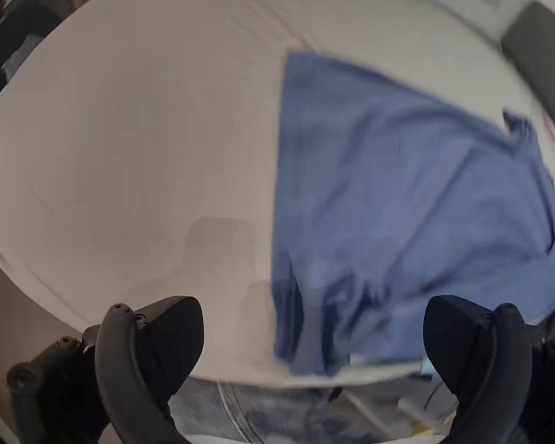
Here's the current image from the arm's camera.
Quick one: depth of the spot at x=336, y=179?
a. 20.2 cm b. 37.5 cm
a. 20.2 cm
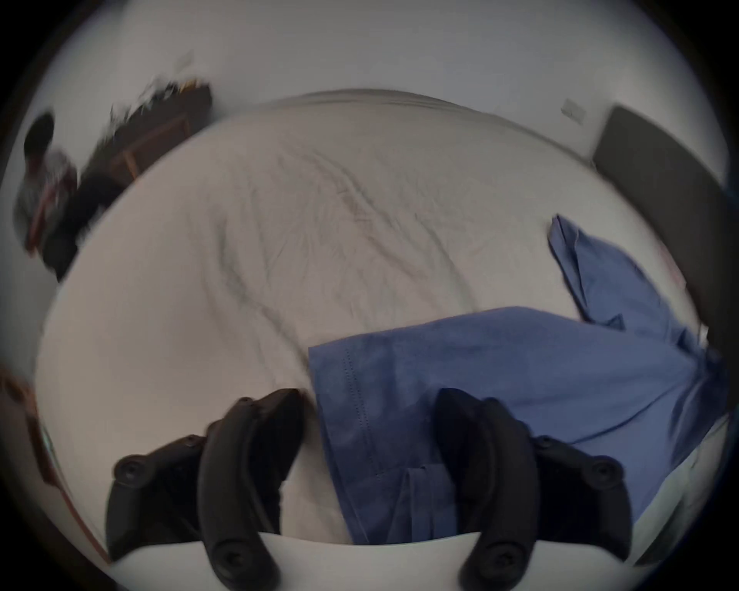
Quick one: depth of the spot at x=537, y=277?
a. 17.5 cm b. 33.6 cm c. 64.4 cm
a. 17.5 cm
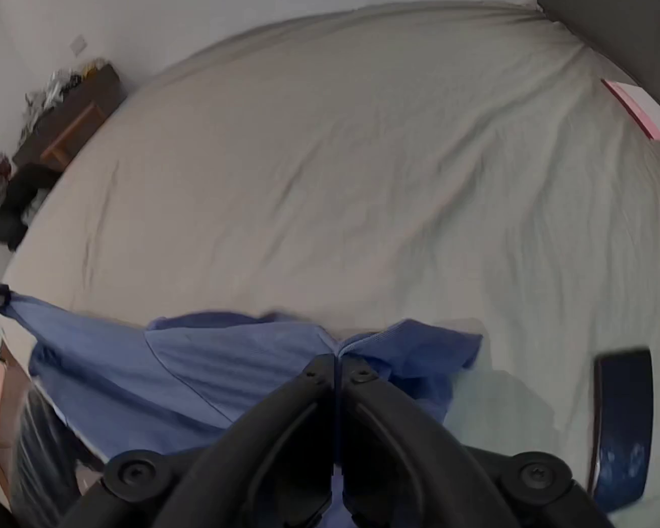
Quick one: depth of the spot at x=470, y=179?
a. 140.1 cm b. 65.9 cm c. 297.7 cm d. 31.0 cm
d. 31.0 cm
